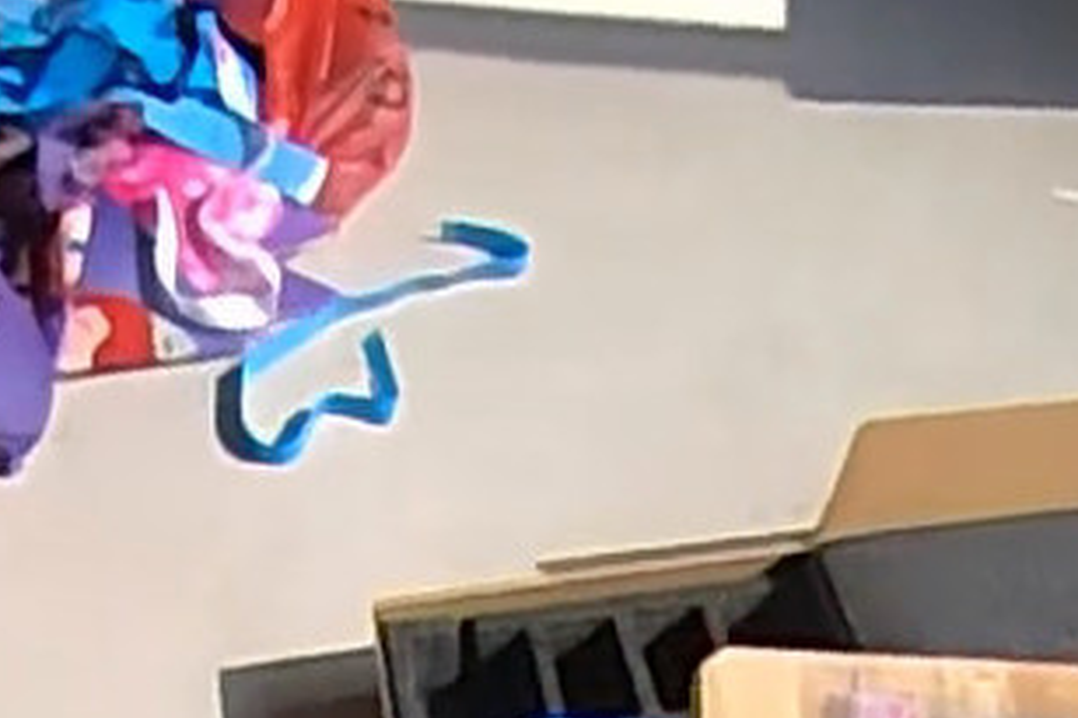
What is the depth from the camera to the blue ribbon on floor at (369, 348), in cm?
150.5
